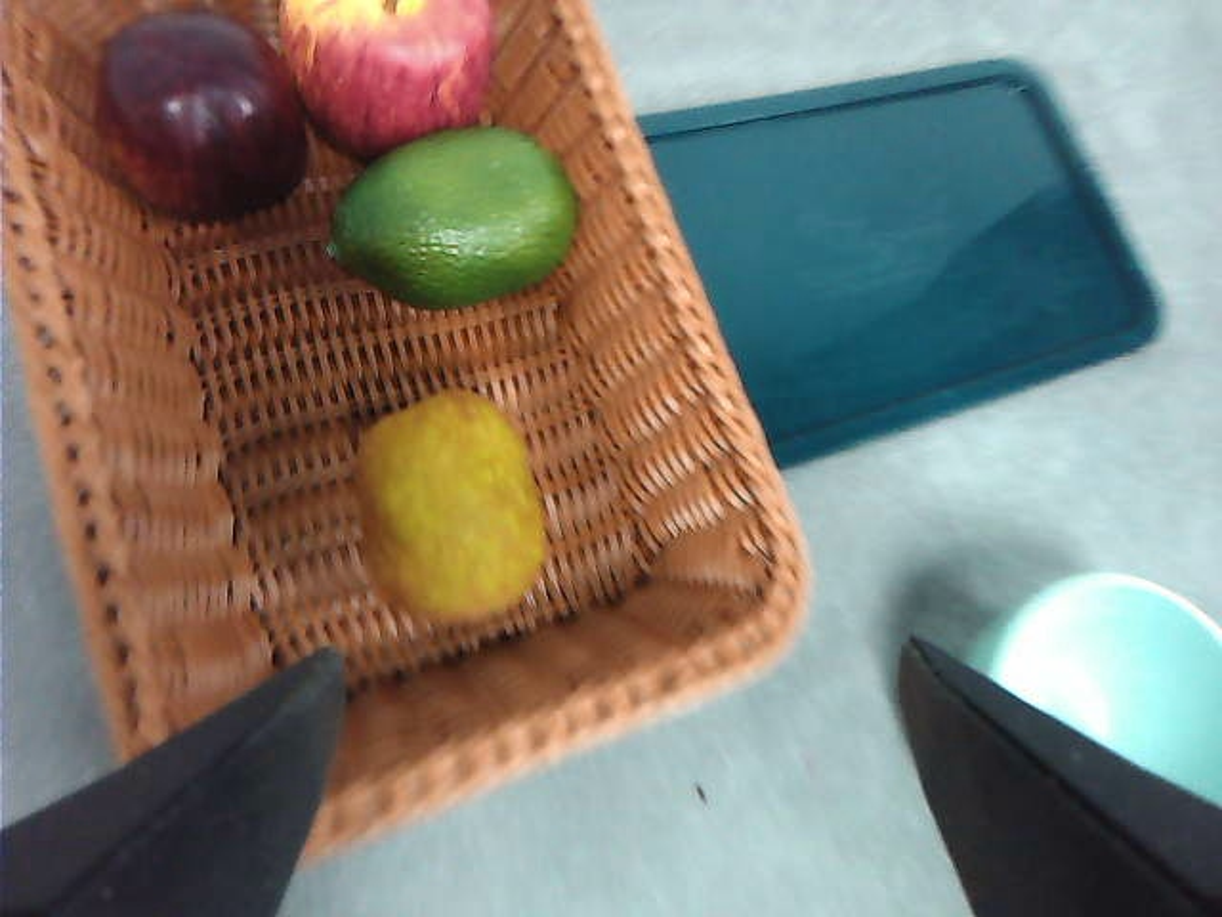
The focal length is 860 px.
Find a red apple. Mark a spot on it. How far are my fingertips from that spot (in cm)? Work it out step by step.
Where the fingertips would meet: at (632, 667), depth ≈ 12.3 cm
Red apple: at (392, 67), depth ≈ 27.4 cm
Forward = object depth - fingertip depth = 27.4 - 12.3 = 15.1 cm
Right of the fingertips ≈ -7.4 cm
Down from the fingertips ≈ -15.3 cm
Straight-line distance = √(forward² + right² + down²) = √(15.1² + (-7.4)² + (-15.3)²) = 22.7 cm
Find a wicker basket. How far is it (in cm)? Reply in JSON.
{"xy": [652, 419], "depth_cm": 30.3}
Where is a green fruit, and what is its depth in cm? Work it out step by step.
Location: (453, 214)
Edge pixels: (336, 259), (569, 181)
Apparent size = √((569 - 336)² + (259 - 181)²) = 246 px
Physical size ≈ 8.3 cm
Distance from the camera = focal length · physical size / apparent size = 860 · 8.3 / 246 = 29.0 cm
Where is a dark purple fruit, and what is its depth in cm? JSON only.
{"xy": [203, 113], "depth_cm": 26.0}
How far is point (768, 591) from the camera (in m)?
0.268
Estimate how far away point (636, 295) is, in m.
0.301
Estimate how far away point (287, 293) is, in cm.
30.5
